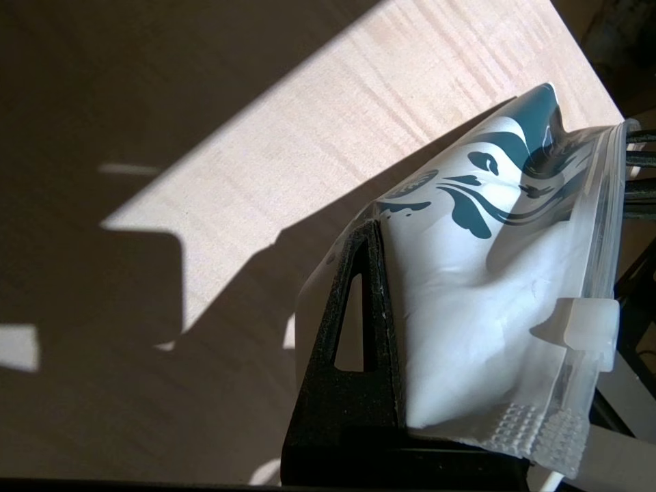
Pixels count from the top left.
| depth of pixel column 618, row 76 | 1.395 m |
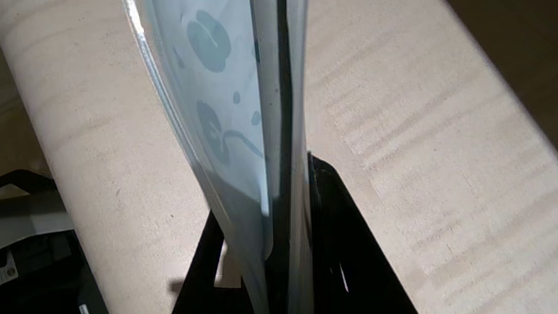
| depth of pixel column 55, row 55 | 0.193 m |
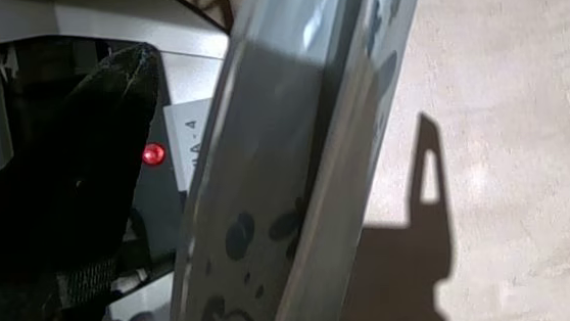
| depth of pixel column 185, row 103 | 0.809 m |
